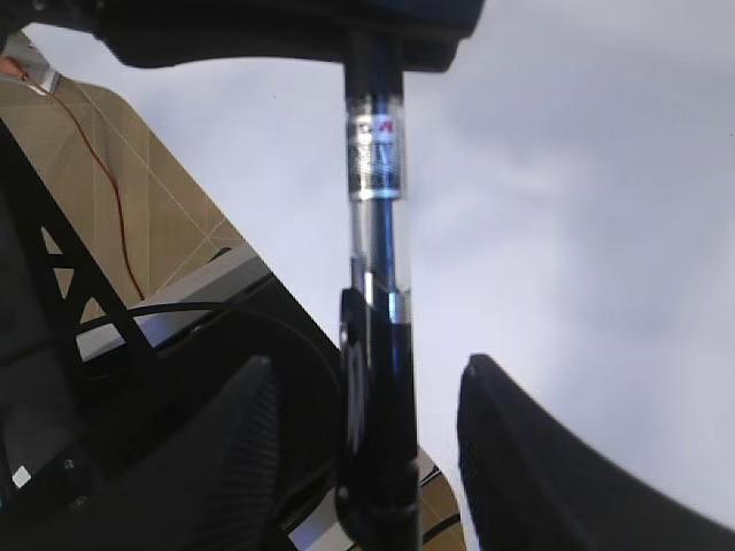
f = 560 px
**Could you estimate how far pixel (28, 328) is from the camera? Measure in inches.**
18.7 inches

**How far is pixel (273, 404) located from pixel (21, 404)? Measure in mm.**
479 millimeters

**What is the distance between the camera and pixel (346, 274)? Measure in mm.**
335 millimeters

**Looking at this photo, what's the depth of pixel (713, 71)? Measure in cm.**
26.9 centimeters

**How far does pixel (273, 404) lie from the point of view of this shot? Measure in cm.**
10.7 centimeters

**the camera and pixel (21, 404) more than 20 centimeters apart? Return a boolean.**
true

